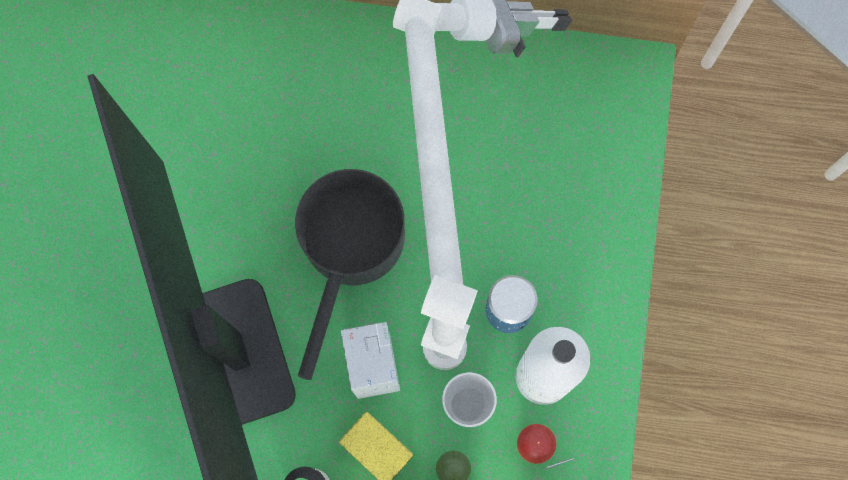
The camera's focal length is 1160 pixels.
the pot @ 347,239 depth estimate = 188 cm.
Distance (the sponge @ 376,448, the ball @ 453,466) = 12 cm.
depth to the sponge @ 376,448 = 177 cm.
